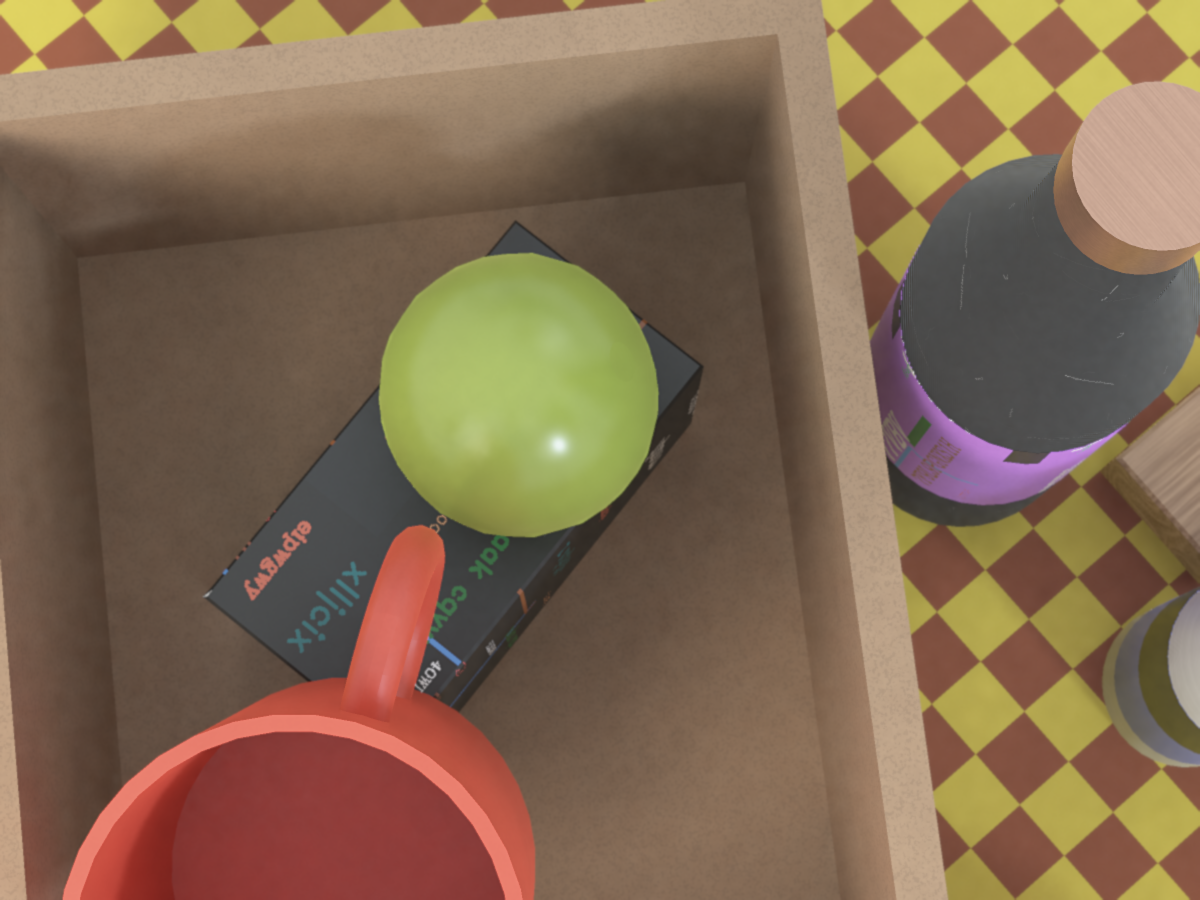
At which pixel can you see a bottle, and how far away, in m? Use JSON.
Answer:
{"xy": [1043, 311], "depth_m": 0.470}

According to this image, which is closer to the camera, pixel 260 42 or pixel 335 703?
pixel 335 703

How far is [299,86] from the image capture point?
1.758 feet

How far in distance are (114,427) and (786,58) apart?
0.701 feet

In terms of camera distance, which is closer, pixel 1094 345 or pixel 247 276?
pixel 1094 345

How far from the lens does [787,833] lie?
2.048 feet

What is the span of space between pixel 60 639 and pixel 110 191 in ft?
0.361

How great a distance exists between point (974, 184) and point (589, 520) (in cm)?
13.1

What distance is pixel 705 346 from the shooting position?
0.646 meters

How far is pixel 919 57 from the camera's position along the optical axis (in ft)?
2.174

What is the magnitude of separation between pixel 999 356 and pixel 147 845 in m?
0.202

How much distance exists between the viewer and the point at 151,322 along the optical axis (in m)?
0.646

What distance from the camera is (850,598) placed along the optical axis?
0.525 m

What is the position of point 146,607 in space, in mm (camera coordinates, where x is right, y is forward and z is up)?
(-118, 633, -41)

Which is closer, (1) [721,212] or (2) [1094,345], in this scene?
(2) [1094,345]

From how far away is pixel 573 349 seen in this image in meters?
0.510

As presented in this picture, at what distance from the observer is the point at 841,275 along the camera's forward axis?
1.735ft

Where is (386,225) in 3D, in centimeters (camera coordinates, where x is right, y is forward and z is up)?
(-5.7, 65.1, 6.0)
